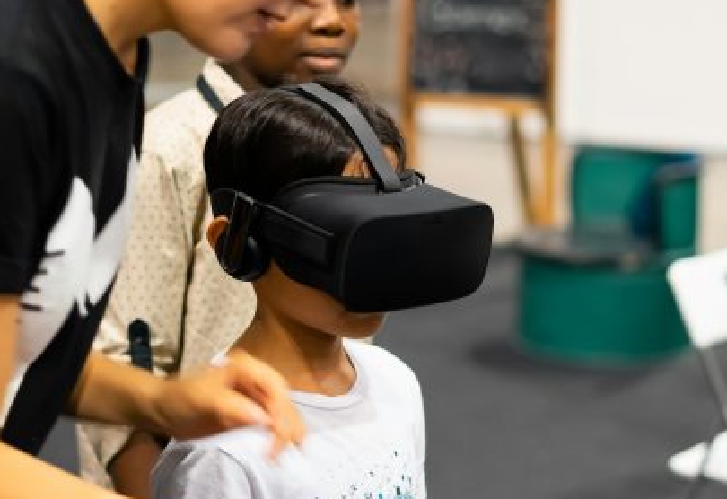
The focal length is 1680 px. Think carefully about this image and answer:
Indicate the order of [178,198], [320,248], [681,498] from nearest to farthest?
[320,248], [178,198], [681,498]

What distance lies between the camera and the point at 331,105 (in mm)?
1417

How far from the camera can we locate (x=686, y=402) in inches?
202

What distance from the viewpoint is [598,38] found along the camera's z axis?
372 inches

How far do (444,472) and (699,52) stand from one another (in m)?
5.14

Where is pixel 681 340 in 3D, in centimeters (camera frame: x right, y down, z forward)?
(108, 31, 565)

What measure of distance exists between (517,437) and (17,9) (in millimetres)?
3854

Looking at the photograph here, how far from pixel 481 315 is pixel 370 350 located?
458 centimetres

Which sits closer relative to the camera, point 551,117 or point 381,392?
point 381,392

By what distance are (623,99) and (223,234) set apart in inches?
321

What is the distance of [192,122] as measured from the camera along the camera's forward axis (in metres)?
1.98

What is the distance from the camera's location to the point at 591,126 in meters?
9.57

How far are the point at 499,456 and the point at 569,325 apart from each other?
1.00 m

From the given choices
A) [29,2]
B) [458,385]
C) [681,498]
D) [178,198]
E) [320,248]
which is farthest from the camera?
[458,385]

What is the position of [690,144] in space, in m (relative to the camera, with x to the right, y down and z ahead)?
(1.80, -0.58, 9.23)

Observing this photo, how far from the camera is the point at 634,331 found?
551 centimetres

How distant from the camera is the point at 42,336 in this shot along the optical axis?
1204mm

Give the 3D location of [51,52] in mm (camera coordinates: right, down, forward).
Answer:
(-200, -126, 1100)

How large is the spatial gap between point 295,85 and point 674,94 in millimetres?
7972

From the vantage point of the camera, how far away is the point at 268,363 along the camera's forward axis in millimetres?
1513

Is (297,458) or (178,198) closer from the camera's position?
(297,458)

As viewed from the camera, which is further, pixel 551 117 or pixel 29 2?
pixel 551 117

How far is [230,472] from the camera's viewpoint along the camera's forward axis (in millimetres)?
1433
